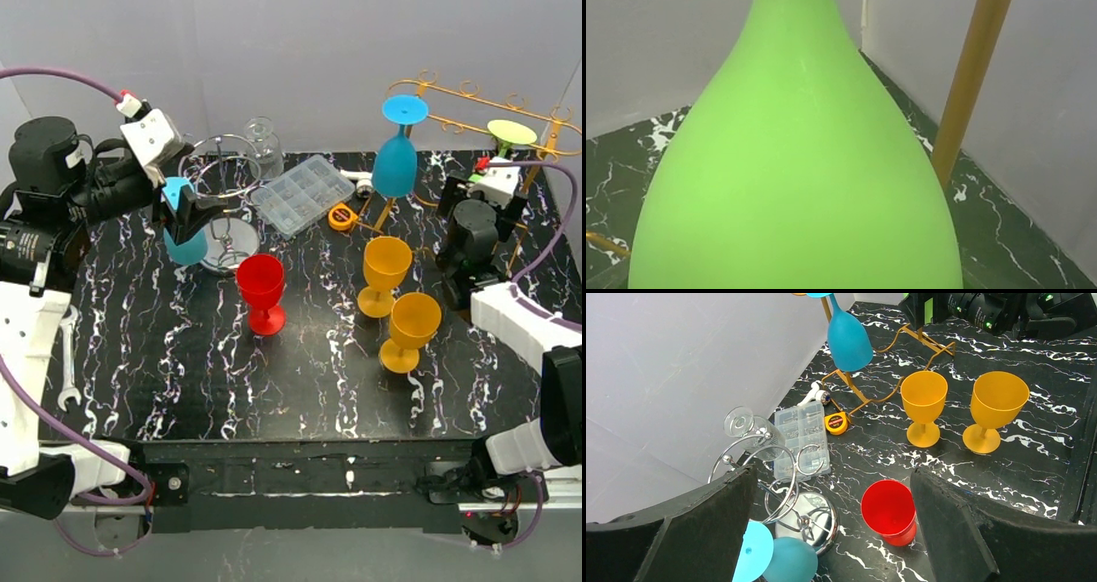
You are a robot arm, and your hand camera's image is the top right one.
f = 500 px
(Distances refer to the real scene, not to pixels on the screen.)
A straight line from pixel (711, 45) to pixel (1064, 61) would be 0.322 m long.
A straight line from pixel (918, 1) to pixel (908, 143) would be 0.433 m long.
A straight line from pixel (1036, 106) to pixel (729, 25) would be 0.297 m long.
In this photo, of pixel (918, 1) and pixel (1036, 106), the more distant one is pixel (918, 1).
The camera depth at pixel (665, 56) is 0.487 m.
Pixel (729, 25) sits 0.505 m from the camera.
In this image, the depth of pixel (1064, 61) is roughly 0.370 m.
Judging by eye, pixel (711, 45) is 0.508 m from the camera.
